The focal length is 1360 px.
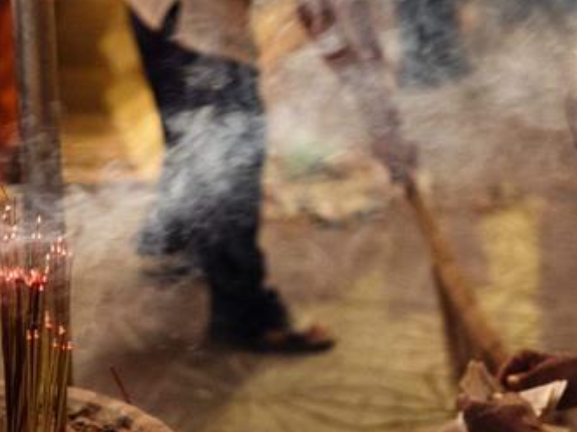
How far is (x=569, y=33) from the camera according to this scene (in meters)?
8.16

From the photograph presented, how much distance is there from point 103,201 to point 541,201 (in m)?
2.57

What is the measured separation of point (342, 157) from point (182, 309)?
8.87ft

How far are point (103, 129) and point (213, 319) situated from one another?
9.85 feet

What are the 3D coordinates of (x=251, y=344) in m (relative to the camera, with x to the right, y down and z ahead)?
(-0.15, 0.52, 5.55)

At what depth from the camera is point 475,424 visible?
107 inches

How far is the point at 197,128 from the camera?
598 cm

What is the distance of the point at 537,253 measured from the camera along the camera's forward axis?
6.92 metres

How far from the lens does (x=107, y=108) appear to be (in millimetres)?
8494

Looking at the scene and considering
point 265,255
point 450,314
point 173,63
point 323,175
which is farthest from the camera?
point 323,175

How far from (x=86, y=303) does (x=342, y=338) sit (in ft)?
3.72

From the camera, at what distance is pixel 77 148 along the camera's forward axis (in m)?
8.29

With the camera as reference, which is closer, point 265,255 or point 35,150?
point 35,150

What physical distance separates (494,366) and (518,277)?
2486 mm

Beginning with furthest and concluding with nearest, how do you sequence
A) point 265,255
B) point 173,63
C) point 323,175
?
point 323,175 → point 265,255 → point 173,63

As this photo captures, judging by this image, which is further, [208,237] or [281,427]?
[208,237]

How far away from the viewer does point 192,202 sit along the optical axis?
261 inches

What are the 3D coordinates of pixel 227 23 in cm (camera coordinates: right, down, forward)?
(-24, -75, 531)

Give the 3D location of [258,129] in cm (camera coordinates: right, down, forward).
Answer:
(-13, -38, 593)

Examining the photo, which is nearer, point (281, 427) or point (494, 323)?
point (281, 427)

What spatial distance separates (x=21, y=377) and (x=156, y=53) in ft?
11.0

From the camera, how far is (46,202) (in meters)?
3.10

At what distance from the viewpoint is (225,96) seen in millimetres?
5646
